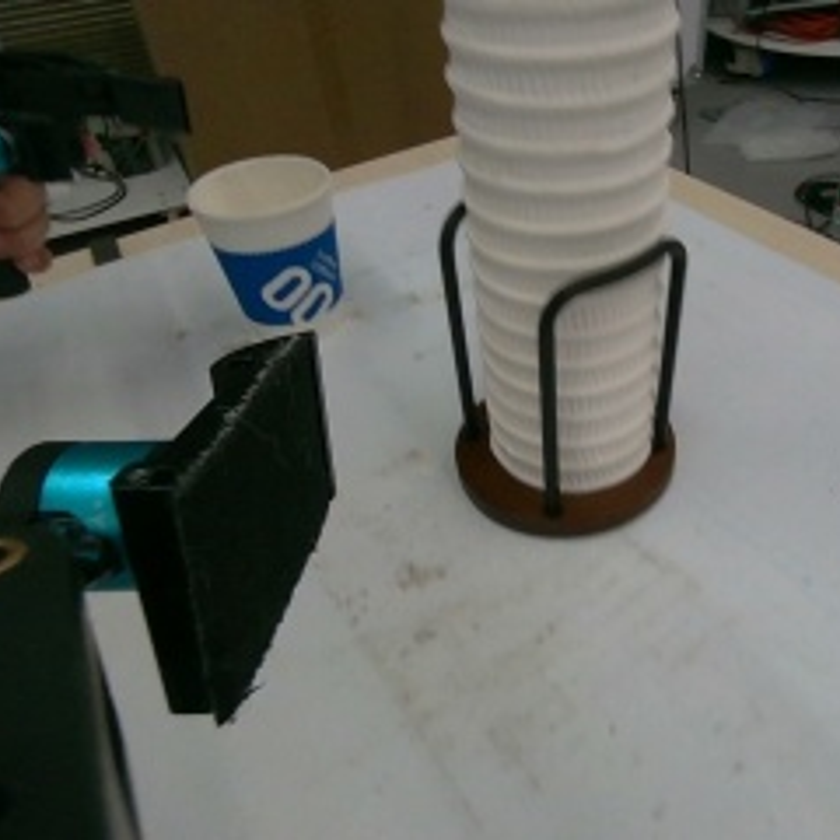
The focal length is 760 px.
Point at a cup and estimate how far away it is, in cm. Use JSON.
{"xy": [274, 222], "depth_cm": 40.2}
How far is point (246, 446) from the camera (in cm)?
8.4
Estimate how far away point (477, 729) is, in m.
0.274
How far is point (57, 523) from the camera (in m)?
0.079
